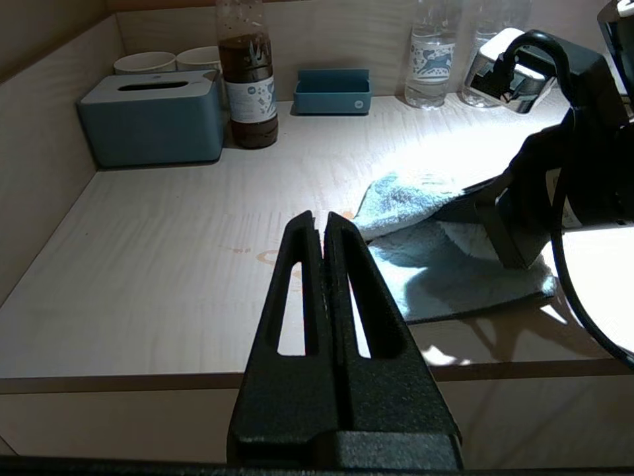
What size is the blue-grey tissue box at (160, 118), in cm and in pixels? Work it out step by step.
Actual size: about 16.8 cm
Edges: (81, 123), (221, 115)
Size in the image = sqrt((221 - 81)^2 + (123 - 115)^2) = 140 px
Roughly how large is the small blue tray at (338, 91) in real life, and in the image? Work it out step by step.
Actual size: about 11.7 cm
Edges: (295, 91), (370, 91)
Size in the image = 370 - 295 = 75 px
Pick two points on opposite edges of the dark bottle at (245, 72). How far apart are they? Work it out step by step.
Actual size: about 6.1 cm
Edges: (223, 75), (272, 70)
Size in the image = sqrt((272 - 223)^2 + (75 - 70)^2) = 49 px
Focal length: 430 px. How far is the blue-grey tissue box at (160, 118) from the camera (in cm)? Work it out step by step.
Distance from the camera = focal length * actual size / size in the image = 430 * 16.8 / 140 = 51.6 cm
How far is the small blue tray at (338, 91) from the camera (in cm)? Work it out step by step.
Distance from the camera = focal length * actual size / size in the image = 430 * 11.7 / 75 = 67.1 cm
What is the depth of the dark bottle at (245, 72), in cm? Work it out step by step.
Distance from the camera = focal length * actual size / size in the image = 430 * 6.1 / 49 = 53.5 cm
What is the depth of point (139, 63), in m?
0.631
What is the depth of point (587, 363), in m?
0.305
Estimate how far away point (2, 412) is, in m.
0.344
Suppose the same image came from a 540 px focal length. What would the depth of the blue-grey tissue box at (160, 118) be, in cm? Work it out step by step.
Distance from the camera = focal length * actual size / size in the image = 540 * 16.8 / 140 = 64.8 cm
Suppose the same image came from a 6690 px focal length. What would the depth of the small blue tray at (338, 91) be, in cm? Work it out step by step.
Distance from the camera = focal length * actual size / size in the image = 6690 * 11.7 / 75 = 1043.6 cm
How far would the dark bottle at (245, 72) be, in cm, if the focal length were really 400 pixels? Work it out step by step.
Distance from the camera = focal length * actual size / size in the image = 400 * 6.1 / 49 = 49.8 cm
